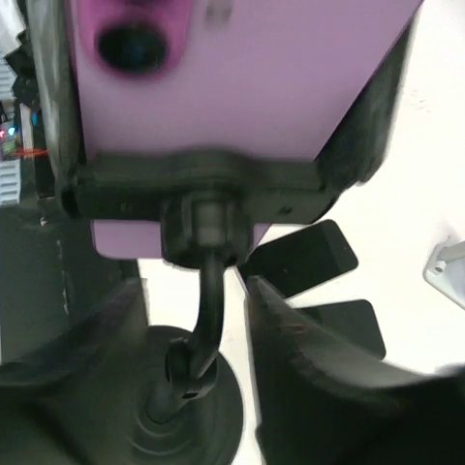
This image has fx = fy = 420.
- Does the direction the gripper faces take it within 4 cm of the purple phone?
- No
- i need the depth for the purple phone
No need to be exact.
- Depth: 9 cm.
